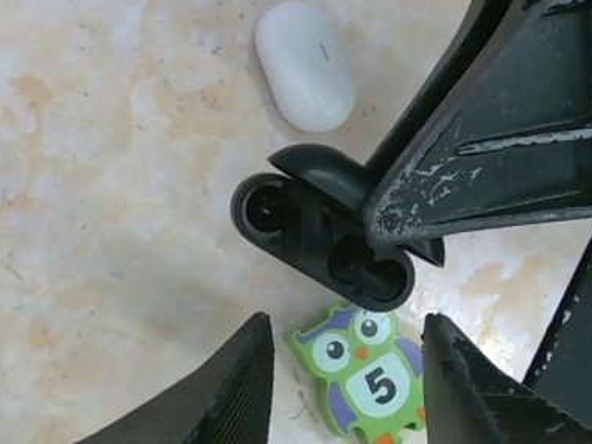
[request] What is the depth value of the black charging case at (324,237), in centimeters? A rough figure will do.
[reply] The black charging case at (324,237) sits about 22 cm away.
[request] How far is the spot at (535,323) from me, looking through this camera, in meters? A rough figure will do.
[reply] Somewhere near 0.34 m.
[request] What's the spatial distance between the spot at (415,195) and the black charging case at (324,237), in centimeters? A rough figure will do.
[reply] Close to 4 cm.
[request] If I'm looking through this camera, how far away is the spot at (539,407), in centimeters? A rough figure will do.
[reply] 9 cm from the camera.
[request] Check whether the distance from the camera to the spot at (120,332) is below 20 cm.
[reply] No
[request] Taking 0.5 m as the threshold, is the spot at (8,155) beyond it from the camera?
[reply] No
